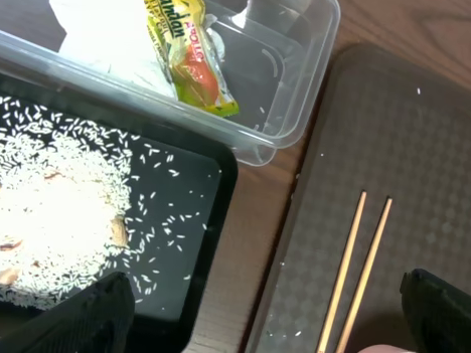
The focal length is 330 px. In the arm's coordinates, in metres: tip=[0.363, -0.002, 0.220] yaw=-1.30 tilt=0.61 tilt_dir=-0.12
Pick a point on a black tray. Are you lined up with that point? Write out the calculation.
Black tray: pixel (212, 232)
Where the gripper would land if lowered vertically: (202, 230)
Gap right in the image: about 0.010 m
Gap up in the image: about -0.003 m
Image right, in the arm's axes = (cos(yaw), sin(yaw)) = (cos(-1.30), sin(-1.30)) = (0.267, -0.964)
Image up, in the arm's axes = (-sin(yaw), cos(yaw)) = (0.964, 0.267)
Move = gap right * image right + gap up * image up = 0.010 * (0.267, -0.964) + (-0.003) * (0.964, 0.267) = (0.000, -0.010) m
New position = tip + move = (0.363, -0.002) + (0.000, -0.010) = (0.363, -0.012) m
Distance to move = sqrt(0.000^2 + (-0.010)^2) = 0.010 m
Lined up (within 0.02 m)? 0.010 < 0.02, so yes
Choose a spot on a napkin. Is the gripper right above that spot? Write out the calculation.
Napkin: pixel (101, 31)
Where the gripper would land if lowered vertically: (202, 230)
Gap right in the image: about -0.092 m
Gap up in the image: about 0.167 m
Image right, in the arm's axes = (cos(yaw), sin(yaw)) = (cos(-1.30), sin(-1.30)) = (0.267, -0.964)
Image up, in the arm's axes = (-sin(yaw), cos(yaw)) = (0.964, 0.267)
Move = gap right * image right + gap up * image up = -0.092 * (0.267, -0.964) + 0.167 * (0.964, 0.267) = (0.136, 0.133) m
New position = tip + move = (0.363, -0.002) + (0.136, 0.133) = (0.499, 0.131) m
Distance to move = sqrt(0.136^2 + 0.133^2) = 0.190 m
Lined up (within 0.02 m)? 0.190 >= 0.02, so no
